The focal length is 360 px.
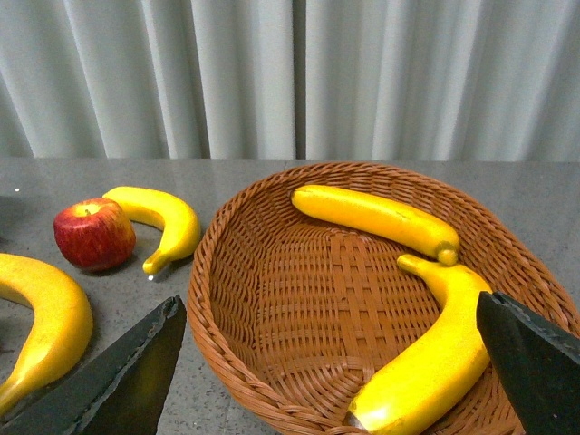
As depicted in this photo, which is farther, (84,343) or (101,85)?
(101,85)

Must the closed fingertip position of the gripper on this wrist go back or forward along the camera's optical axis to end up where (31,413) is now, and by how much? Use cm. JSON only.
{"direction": "back", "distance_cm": 4.1}

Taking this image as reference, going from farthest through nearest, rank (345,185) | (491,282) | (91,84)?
(91,84) > (345,185) > (491,282)

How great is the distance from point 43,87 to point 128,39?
17.3 centimetres

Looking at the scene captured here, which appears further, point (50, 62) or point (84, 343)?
point (50, 62)

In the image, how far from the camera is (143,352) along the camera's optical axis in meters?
0.076

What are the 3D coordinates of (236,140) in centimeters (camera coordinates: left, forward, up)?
(10.0, 66.8, 15.0)

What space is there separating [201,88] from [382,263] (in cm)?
45.6

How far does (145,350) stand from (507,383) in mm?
87

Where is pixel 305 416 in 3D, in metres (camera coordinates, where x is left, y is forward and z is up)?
(-0.007, 0.170, -0.093)

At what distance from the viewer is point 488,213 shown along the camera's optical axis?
33.8 centimetres

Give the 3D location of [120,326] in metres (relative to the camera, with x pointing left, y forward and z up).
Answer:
(0.146, 0.310, -0.091)

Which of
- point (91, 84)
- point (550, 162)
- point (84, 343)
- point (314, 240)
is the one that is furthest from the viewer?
point (550, 162)

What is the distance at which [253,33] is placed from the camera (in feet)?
1.890

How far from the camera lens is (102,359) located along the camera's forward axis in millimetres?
72

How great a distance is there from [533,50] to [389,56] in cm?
23.0

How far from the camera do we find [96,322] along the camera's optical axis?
31.5cm

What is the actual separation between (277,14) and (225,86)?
0.142m

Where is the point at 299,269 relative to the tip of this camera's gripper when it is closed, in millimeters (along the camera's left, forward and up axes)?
(-1, 254, -24)

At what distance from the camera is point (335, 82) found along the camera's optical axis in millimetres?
609

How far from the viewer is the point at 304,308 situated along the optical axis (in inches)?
12.17

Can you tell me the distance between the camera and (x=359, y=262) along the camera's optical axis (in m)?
0.364

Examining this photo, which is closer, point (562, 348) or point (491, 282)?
point (562, 348)

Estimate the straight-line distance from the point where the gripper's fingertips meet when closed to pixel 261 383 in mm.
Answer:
106

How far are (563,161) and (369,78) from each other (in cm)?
39.2

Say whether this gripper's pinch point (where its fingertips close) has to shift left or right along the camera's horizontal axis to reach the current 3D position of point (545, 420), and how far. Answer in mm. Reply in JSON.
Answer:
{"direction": "right", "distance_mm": 47}

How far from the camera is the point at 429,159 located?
0.680m
